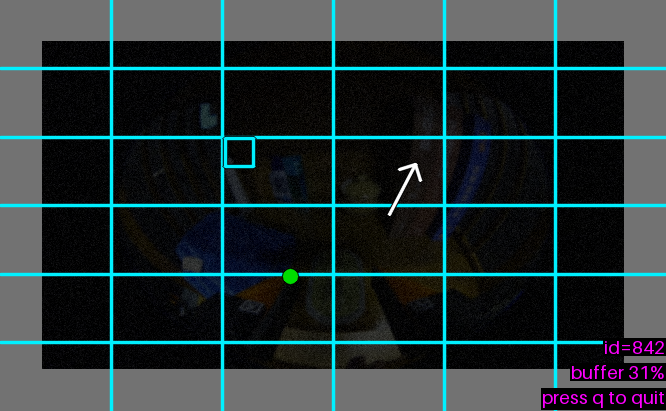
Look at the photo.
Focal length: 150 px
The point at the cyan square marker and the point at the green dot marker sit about 14.3 inches from each other.
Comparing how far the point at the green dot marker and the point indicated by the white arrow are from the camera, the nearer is the point at the green dot marker.
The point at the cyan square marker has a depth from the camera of 11.6 inches.
